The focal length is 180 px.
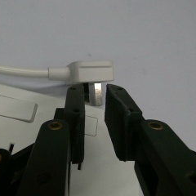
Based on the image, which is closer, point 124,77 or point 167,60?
point 124,77

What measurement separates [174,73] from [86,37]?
0.358ft

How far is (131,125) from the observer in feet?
0.26

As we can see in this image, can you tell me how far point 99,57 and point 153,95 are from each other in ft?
0.22

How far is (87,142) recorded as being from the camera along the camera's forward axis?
121 millimetres

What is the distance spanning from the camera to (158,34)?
0.769 feet

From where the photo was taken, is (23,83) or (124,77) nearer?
(23,83)

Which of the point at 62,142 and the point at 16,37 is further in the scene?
the point at 16,37

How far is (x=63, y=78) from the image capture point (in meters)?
0.14

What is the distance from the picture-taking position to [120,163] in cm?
12.2

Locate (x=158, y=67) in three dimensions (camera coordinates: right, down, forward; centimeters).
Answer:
(6.9, -3.5, 20.8)

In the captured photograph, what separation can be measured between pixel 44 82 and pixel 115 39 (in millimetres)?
100

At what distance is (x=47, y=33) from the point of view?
0.596 feet

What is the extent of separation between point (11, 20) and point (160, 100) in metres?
0.17

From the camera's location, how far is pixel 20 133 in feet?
0.36

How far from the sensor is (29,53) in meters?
0.17

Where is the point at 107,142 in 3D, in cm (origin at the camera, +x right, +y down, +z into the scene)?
(0.6, 3.1, 12.6)
